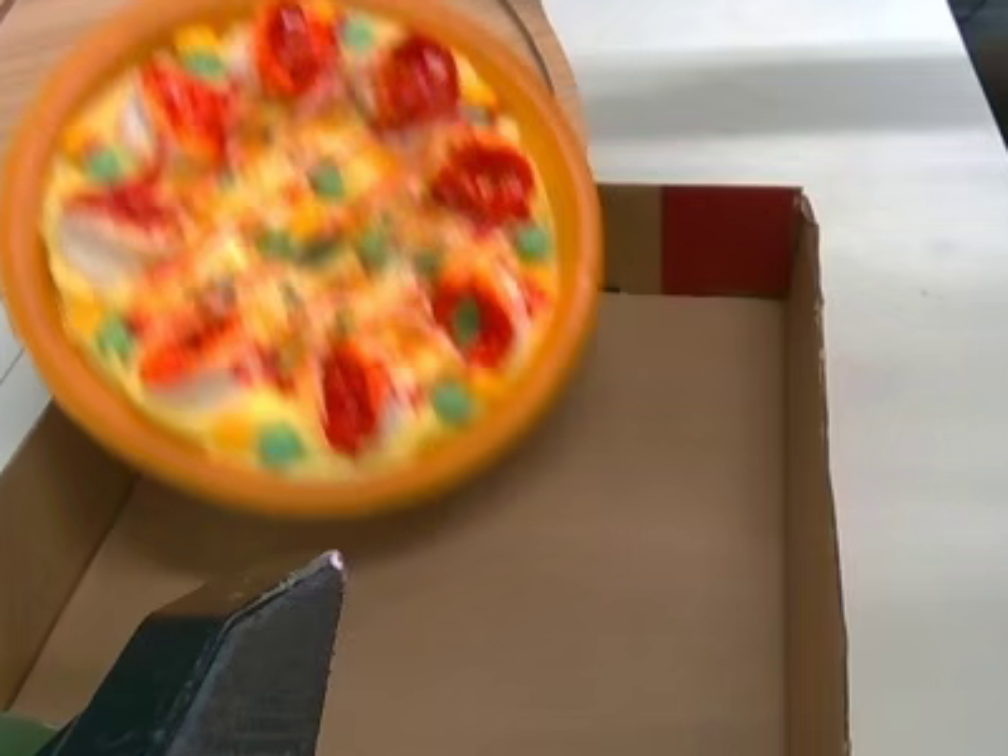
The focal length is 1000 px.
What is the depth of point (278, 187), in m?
0.286
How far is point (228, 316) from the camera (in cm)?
27.2
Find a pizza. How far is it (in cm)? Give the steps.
Location: (303, 243)
Opposite edges: (61, 316), (535, 170)
Size in pixels = sqrt((535 - 61)^2 + (316 - 170)^2) = 496 px
Real size ≈ 13.9 cm
Distance from the camera = focal length * real size / size in pixels = 1000 * 13.9 / 496 = 28.0 cm
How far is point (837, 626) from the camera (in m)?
0.213
